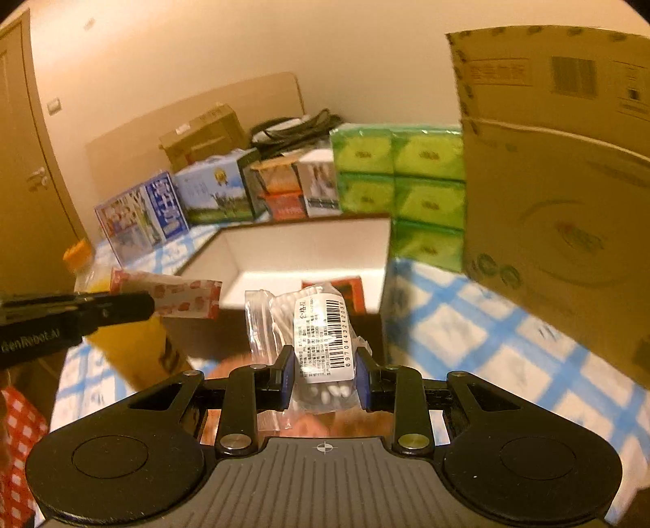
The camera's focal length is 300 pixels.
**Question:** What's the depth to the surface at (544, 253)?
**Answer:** 327 mm

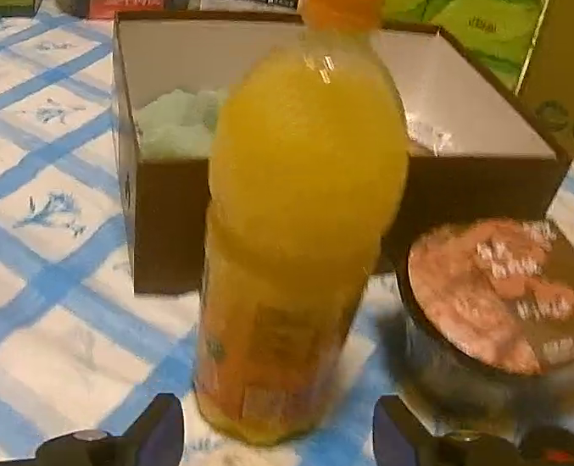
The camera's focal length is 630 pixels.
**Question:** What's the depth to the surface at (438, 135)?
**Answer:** 629 mm

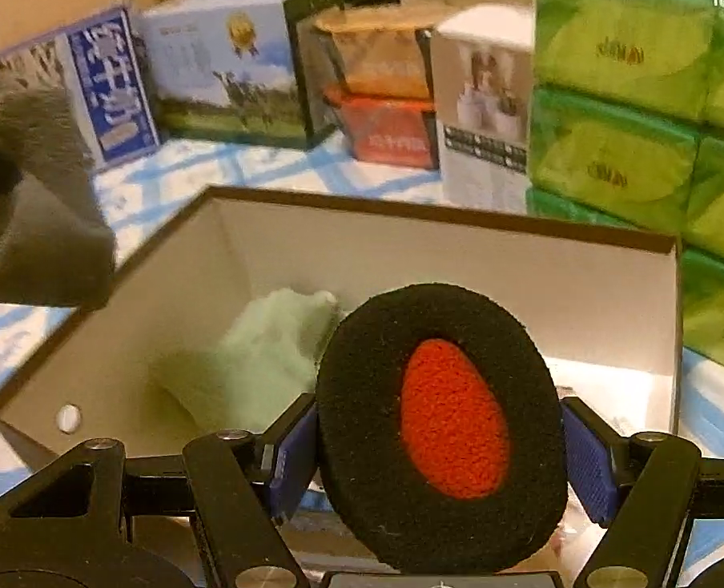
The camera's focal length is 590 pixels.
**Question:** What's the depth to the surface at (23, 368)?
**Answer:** 319 mm

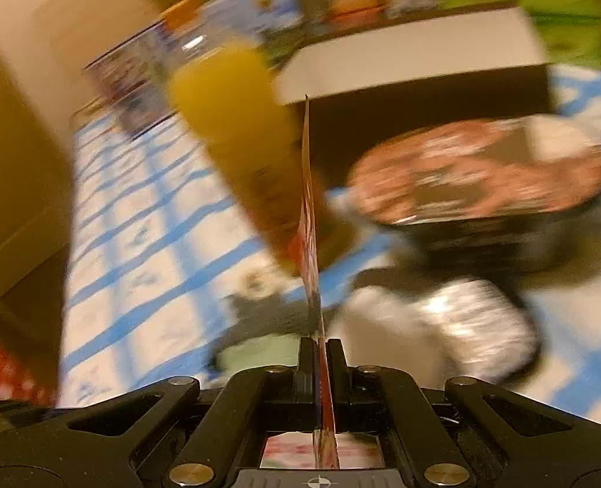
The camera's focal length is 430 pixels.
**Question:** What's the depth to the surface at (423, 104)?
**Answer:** 396 mm

